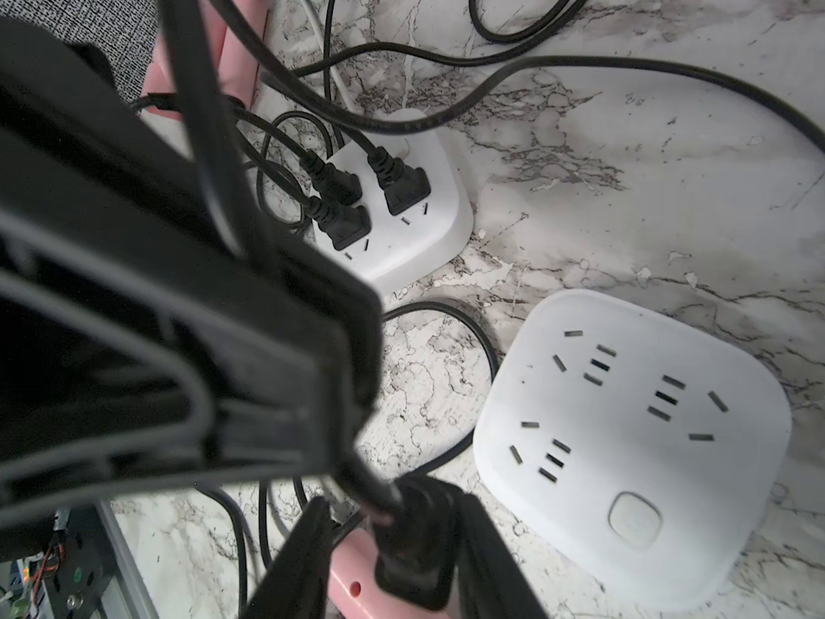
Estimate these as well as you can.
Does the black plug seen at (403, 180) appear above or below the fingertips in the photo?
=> Above.
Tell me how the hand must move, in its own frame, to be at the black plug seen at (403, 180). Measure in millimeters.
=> Right by 3 millimeters, up by 40 millimeters, forward by 161 millimeters.
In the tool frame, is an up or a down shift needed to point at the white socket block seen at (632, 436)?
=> Down.
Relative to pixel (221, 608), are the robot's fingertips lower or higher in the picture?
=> Higher.
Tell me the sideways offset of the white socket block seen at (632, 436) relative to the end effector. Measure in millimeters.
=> Right by 93 millimeters.
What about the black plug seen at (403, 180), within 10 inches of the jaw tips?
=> Yes.
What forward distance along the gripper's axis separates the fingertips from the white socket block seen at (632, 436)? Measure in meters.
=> About 0.058 meters.
